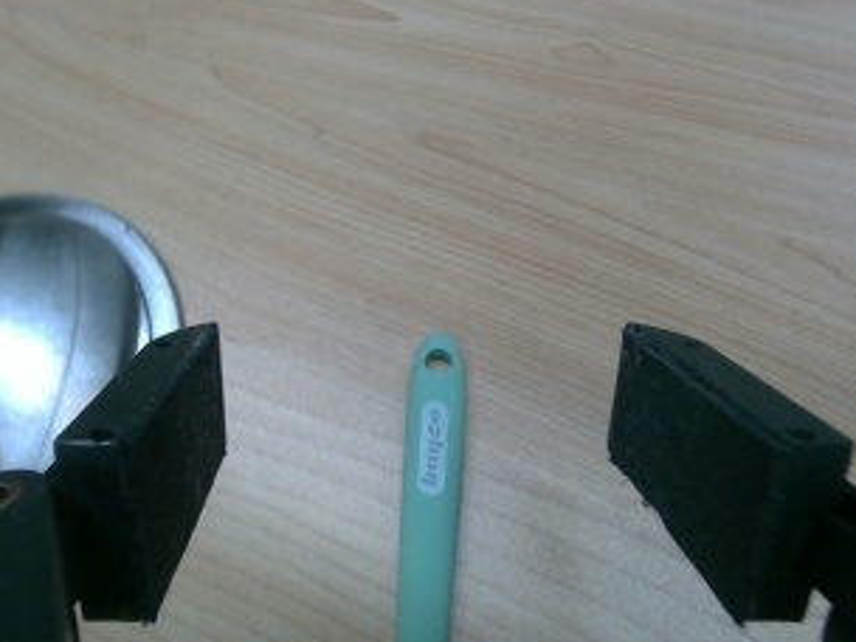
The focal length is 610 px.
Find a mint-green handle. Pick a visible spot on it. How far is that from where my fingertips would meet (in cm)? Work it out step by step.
Where the fingertips would meet: pixel (416, 359), depth ~ 11.2 cm
Mint-green handle: pixel (432, 468), depth ~ 15.4 cm
Forward = object depth - fingertip depth = 15.4 - 11.2 = 4.2 cm
Right of the fingertips ~ 0.7 cm
Down from the fingertips ~ 3.0 cm
Distance = sqrt(forward**2 + right**2 + down**2) = sqrt(4.2**2 + 0.7**2 + 3.0**2) = 5.2 cm
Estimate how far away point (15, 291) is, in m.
0.201
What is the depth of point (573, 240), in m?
0.187
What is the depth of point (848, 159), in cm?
18.8
